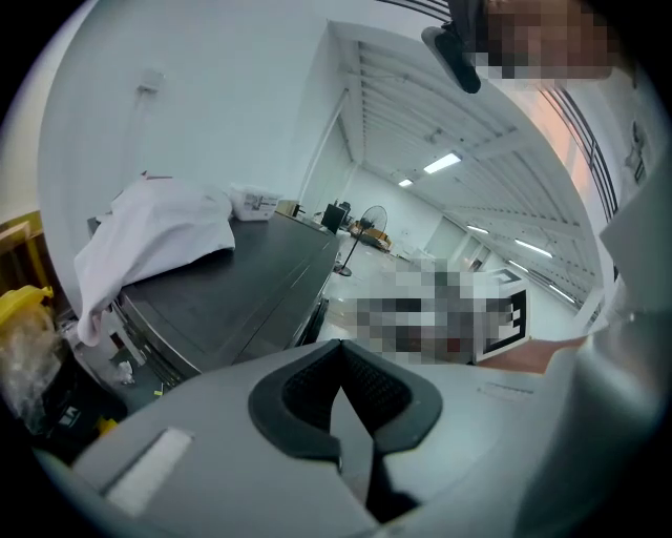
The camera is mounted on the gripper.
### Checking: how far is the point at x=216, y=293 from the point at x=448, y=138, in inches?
about 121.3 in

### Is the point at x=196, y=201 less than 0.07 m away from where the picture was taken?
no

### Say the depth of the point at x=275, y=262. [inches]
about 11.8 in

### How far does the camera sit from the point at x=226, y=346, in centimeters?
about 12.9 cm

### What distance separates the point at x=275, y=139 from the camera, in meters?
about 1.007 m

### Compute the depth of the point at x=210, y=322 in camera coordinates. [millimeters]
about 140 mm

